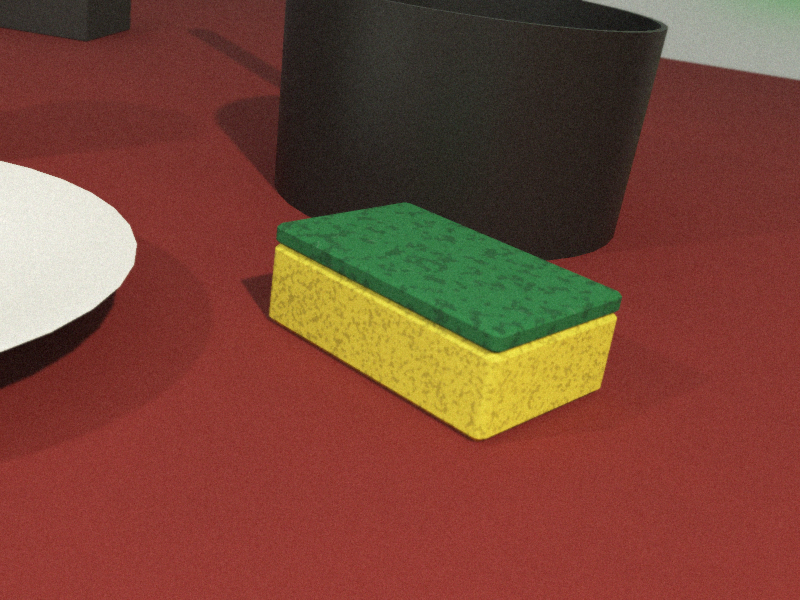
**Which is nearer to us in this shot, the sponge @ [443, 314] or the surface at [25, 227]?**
sponge @ [443, 314]

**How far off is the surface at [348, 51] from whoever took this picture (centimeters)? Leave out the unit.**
38.8

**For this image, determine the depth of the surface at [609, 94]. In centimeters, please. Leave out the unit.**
39.5

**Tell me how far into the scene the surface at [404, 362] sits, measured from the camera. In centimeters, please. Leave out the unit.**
27.9

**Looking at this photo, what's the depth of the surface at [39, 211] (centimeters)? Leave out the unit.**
33.7

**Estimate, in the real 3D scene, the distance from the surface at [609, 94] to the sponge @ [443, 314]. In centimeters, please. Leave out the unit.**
17.1

